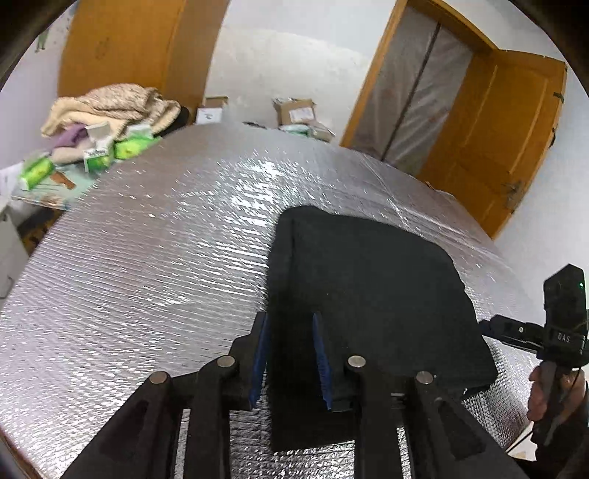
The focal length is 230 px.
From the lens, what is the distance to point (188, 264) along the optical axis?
0.568ft

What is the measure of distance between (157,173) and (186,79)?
101.6 cm

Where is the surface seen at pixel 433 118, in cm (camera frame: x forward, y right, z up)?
(134.3, 117.4, 116.0)

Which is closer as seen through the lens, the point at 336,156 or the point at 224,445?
the point at 224,445

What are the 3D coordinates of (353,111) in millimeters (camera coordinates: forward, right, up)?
(1191, 386, 935)

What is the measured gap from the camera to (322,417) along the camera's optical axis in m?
0.107

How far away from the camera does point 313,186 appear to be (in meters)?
0.329

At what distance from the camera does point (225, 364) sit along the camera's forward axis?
0.073 metres

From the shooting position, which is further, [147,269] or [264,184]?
[264,184]

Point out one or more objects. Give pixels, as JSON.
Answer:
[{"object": "orange wooden door", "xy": [508, 147]}, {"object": "folded black garment", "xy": [368, 295]}]

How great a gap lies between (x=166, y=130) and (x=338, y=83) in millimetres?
1066

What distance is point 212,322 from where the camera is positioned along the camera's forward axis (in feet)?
0.474

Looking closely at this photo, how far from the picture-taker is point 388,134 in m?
1.511

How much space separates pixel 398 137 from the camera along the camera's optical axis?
1.518m

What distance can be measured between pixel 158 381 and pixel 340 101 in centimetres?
153.4

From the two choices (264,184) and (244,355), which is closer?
(244,355)

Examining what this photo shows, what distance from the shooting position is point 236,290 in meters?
0.168

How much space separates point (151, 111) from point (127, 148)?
0.164 metres
